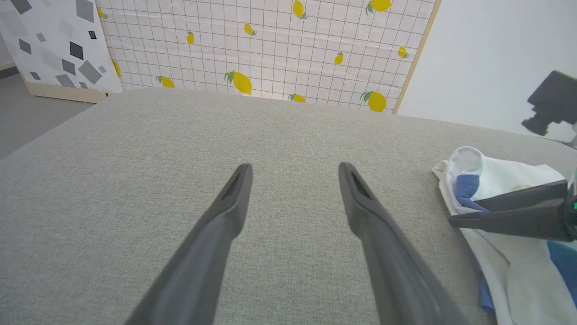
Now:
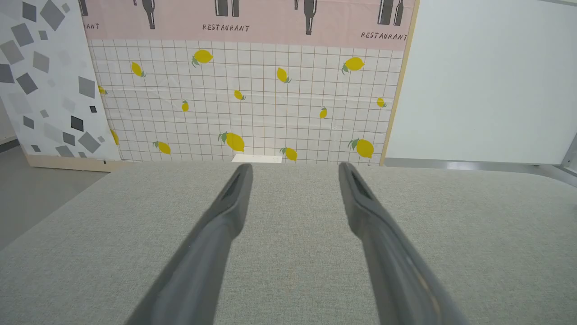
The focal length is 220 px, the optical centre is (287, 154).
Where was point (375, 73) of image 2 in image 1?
[402, 17]
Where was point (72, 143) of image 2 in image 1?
[72, 72]
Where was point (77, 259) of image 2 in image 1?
[83, 166]
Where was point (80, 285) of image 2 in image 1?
[86, 188]
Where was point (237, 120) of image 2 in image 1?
[246, 58]
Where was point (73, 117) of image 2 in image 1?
[71, 43]
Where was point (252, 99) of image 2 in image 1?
[263, 36]
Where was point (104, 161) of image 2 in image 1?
[106, 94]
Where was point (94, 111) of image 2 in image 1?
[94, 37]
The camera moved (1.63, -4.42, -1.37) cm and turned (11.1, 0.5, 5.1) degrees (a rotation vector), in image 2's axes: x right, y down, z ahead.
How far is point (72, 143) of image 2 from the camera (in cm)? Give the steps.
In image 1: (72, 72)
Lens distortion: too large to triangulate
Estimated depth ≈ 105.9 cm
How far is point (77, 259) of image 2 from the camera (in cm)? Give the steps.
In image 1: (83, 166)
Lens distortion: too large to triangulate
Estimated depth ≈ 25.3 cm
